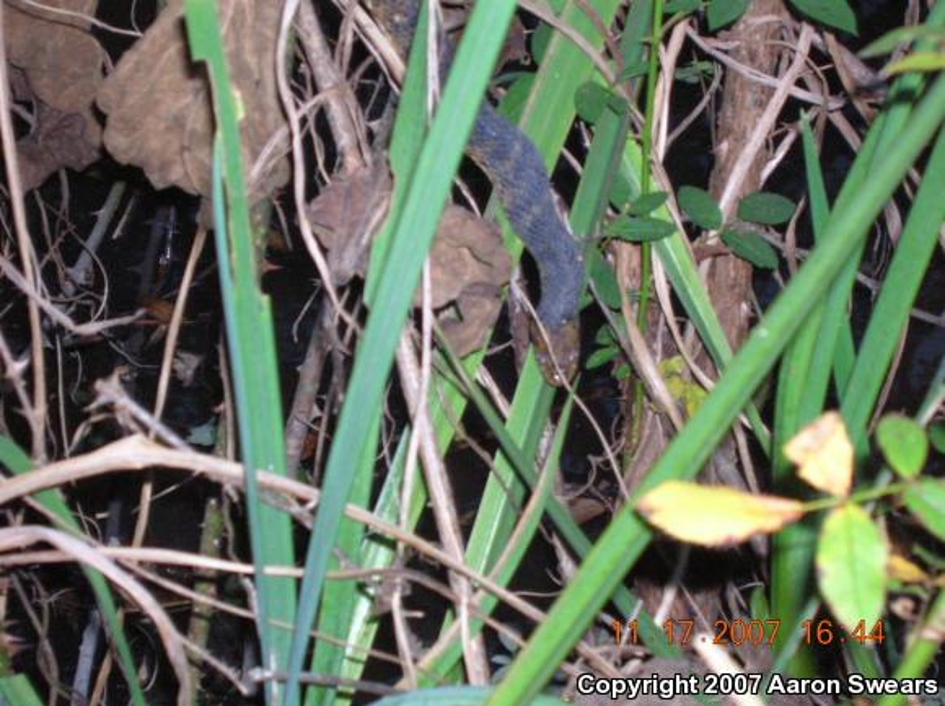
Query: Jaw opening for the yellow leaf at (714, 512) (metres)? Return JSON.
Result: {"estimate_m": 0.017}
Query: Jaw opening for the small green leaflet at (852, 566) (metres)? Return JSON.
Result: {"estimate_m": 0.019}
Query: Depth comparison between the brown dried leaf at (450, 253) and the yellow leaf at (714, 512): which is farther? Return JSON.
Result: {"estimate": "brown dried leaf"}
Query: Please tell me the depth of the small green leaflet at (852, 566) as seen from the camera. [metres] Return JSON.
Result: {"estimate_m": 0.416}
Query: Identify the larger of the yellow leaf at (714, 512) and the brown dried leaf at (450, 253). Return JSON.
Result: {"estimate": "brown dried leaf"}
